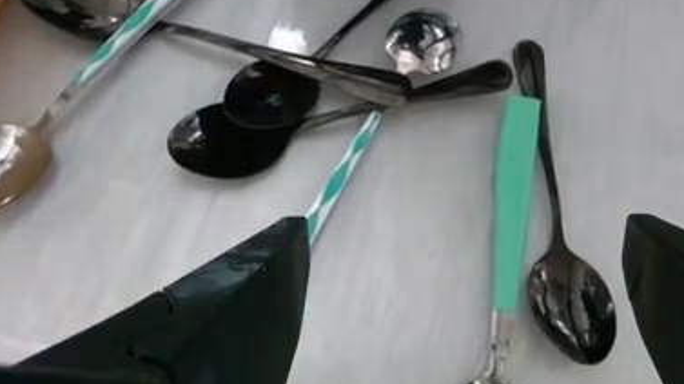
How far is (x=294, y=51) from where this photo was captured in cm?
30.7

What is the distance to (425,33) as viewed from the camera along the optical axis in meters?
0.31

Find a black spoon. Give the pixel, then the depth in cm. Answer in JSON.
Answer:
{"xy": [563, 288], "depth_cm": 26.1}

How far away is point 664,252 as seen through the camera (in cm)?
8.5

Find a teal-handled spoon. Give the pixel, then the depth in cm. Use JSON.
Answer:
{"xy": [514, 192], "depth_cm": 28.0}

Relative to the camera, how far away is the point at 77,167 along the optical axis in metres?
0.28

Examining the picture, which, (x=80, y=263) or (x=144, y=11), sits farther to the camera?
(x=144, y=11)

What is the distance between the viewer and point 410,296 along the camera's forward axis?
0.887 feet

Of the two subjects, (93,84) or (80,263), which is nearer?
(80,263)

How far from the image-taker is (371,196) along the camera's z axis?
0.28 metres

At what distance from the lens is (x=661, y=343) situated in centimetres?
8.9

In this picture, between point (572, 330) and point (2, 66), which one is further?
point (2, 66)

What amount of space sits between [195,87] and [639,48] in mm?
248

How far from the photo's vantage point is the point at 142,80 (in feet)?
0.97

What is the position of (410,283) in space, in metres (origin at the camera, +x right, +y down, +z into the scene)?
(0.032, 0.042, 0.272)

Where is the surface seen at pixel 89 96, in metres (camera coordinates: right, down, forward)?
(-0.120, -0.046, 0.293)

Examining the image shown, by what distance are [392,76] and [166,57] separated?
11.5 centimetres

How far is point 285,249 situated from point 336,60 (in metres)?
0.22

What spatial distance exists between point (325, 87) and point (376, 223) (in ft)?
0.24
